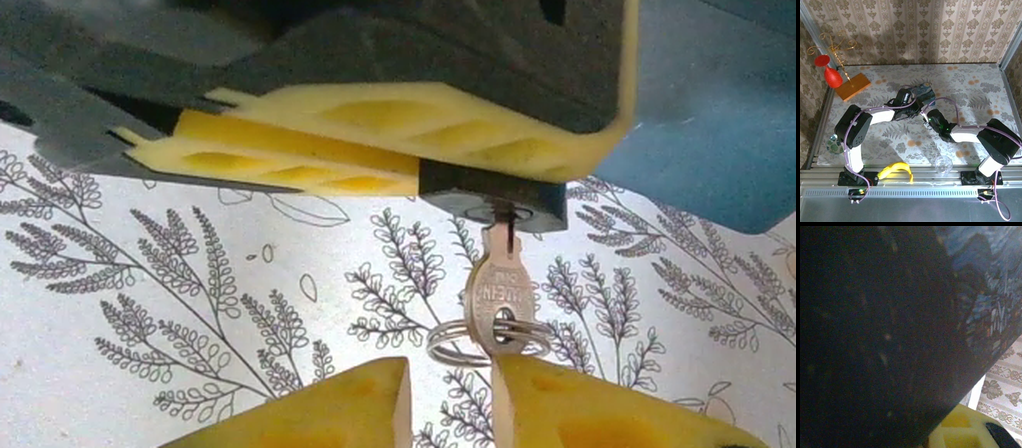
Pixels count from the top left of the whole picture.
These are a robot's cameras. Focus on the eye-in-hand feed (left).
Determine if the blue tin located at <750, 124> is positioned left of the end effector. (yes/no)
no
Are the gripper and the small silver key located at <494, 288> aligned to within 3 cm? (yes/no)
yes
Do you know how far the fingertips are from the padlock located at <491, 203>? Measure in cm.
2.9 cm
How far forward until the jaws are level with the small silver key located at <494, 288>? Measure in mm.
6 mm
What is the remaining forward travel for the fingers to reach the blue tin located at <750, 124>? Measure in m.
0.056 m
